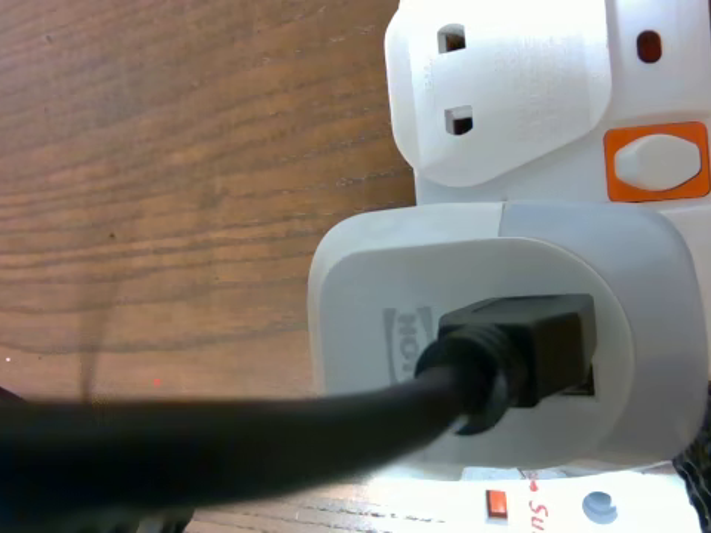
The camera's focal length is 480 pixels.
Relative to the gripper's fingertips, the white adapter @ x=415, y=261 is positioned 0.0 cm to the left, 3.9 cm up and 0.0 cm forward.
